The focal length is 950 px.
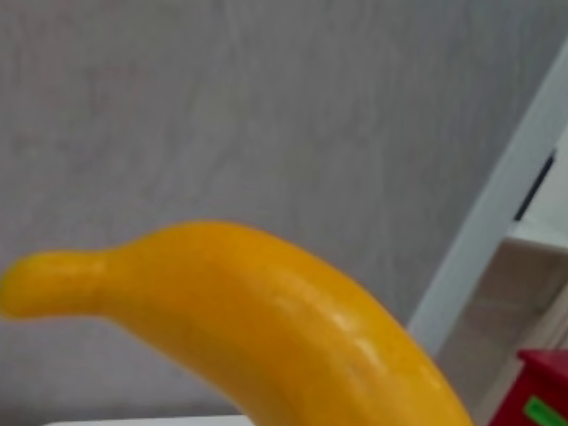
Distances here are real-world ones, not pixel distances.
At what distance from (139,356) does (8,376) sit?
0.095 meters

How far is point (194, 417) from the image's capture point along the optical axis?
715 mm

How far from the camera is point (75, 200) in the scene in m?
0.547

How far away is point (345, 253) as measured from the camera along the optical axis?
2.366 feet

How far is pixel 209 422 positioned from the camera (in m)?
0.715

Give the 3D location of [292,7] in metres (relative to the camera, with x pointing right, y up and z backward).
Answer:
(0.005, 0.122, -0.560)

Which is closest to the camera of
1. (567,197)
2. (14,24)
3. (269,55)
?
(14,24)

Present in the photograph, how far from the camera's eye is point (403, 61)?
25.40 inches

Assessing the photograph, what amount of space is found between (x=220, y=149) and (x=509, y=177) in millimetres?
293

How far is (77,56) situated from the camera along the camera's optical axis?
0.498 meters

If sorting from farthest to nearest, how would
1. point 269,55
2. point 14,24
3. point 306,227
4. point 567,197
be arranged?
point 567,197, point 306,227, point 269,55, point 14,24

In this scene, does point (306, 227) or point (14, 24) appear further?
point (306, 227)

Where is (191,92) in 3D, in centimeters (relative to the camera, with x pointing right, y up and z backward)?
(-5.4, 7.0, -55.1)

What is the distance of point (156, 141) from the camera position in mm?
556

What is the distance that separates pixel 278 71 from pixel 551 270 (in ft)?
6.099

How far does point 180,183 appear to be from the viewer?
0.583 m

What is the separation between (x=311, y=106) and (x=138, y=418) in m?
0.256

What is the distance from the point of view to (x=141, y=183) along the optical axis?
566mm

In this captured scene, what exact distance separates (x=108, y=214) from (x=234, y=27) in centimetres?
13.5

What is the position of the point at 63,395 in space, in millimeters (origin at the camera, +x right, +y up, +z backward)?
(-145, -120, -624)

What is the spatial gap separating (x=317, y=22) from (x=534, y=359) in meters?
1.561

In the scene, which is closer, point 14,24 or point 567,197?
point 14,24
